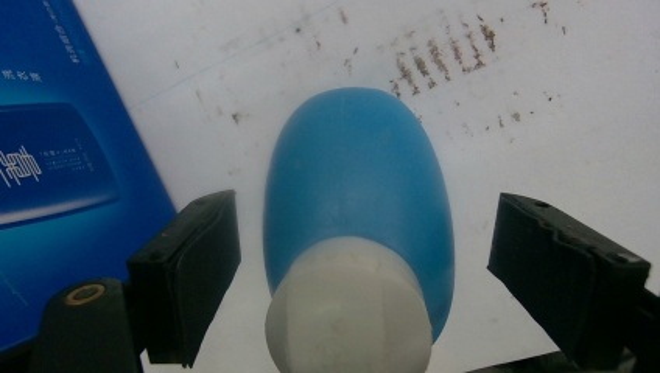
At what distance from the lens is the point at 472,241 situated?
0.249 m

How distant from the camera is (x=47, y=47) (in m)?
0.212

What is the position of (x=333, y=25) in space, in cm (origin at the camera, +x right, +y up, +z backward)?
(0.2, 10.9, -22.7)

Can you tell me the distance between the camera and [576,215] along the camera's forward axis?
235 mm

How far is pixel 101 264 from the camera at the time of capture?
0.646 feet

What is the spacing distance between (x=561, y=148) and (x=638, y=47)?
72 millimetres

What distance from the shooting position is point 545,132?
0.738 ft

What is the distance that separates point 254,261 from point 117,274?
0.328 ft

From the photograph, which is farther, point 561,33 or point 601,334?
point 561,33

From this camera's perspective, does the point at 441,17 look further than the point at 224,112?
No

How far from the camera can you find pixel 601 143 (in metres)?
0.222

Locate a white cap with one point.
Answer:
(347, 310)

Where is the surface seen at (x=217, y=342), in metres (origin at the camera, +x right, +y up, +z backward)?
(-0.102, -0.140, -0.302)

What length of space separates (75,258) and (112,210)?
0.136 ft

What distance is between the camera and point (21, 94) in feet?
0.609

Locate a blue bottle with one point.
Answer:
(358, 179)

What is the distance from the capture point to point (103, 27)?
248 mm

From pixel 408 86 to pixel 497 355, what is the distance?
22.2 centimetres

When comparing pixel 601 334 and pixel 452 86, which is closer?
pixel 601 334
